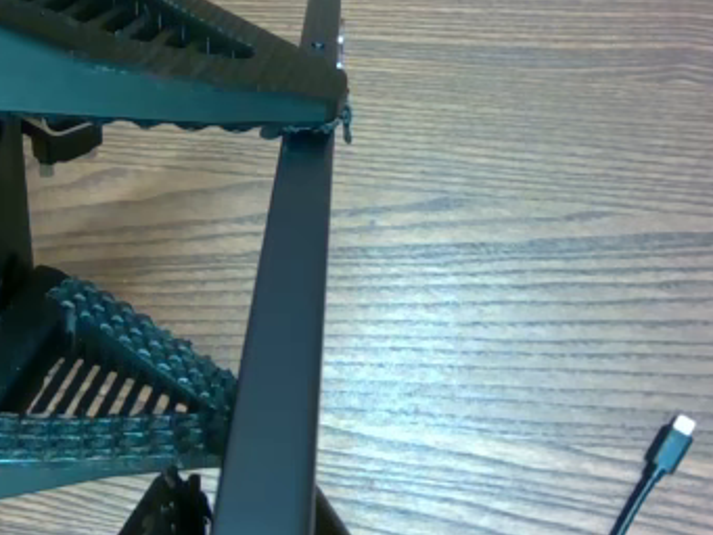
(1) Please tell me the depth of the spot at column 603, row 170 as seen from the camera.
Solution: 379 millimetres
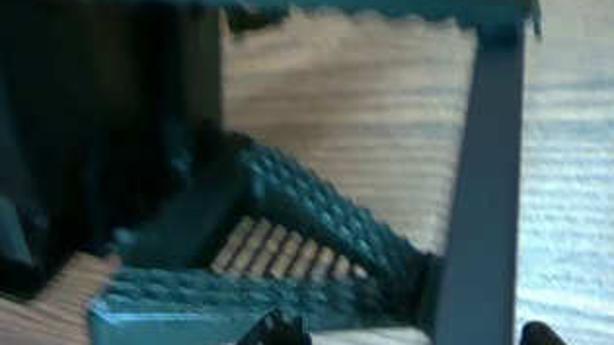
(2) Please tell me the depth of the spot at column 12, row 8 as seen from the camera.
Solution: 103 millimetres
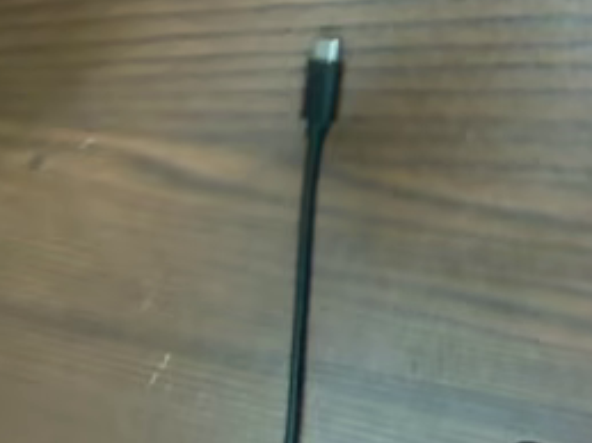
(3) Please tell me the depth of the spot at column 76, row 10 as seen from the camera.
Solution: 260 millimetres
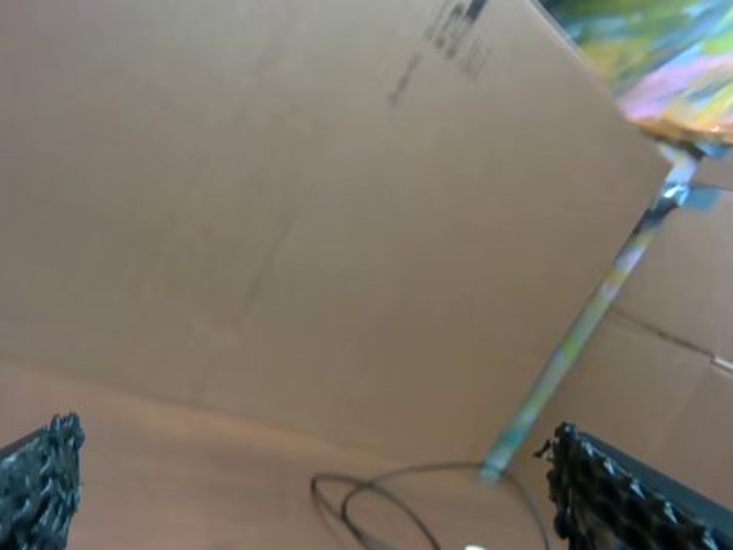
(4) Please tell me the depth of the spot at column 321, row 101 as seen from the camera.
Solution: 649 millimetres
